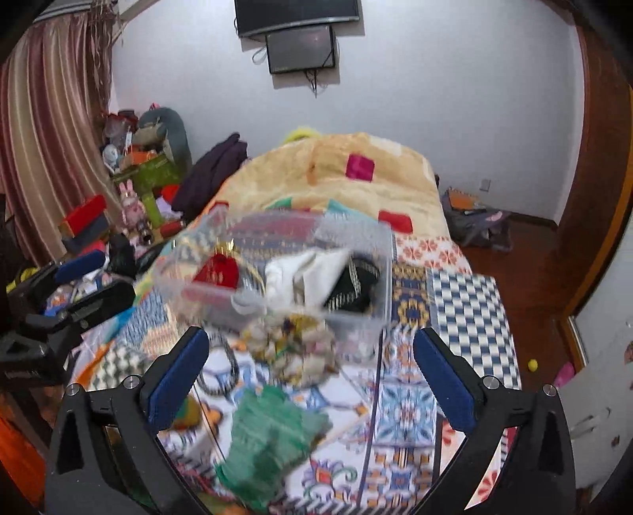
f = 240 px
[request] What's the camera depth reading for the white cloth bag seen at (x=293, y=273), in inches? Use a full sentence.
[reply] Looking through the camera, the white cloth bag seen at (x=293, y=273) is about 10.1 inches away.
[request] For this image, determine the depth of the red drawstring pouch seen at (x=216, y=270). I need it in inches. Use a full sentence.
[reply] The picture puts the red drawstring pouch seen at (x=216, y=270) at a depth of 10.5 inches.
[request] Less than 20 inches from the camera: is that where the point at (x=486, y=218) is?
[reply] Nope.
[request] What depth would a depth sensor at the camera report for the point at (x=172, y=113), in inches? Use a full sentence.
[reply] Seen from the camera, the point at (x=172, y=113) lies at a depth of 52.9 inches.
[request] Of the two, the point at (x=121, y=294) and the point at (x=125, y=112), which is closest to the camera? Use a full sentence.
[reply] Weighing the point at (x=121, y=294) against the point at (x=125, y=112) for camera distance, the nearer is the point at (x=121, y=294).
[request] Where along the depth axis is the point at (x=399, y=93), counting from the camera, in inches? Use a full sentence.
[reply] The scene depth at the point at (x=399, y=93) is 44.4 inches.
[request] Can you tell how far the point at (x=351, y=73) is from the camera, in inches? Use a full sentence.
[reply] The point at (x=351, y=73) is at a depth of 43.7 inches.
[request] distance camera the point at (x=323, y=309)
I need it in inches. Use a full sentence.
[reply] In this image, the depth of the point at (x=323, y=309) is roughly 9.7 inches.
